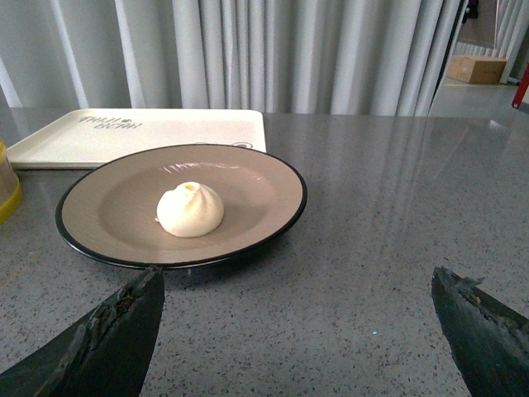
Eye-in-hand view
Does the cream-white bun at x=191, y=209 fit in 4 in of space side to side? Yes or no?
yes
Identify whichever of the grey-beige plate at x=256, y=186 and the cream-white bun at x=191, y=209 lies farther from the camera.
the grey-beige plate
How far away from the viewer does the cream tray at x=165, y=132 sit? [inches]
23.3 in
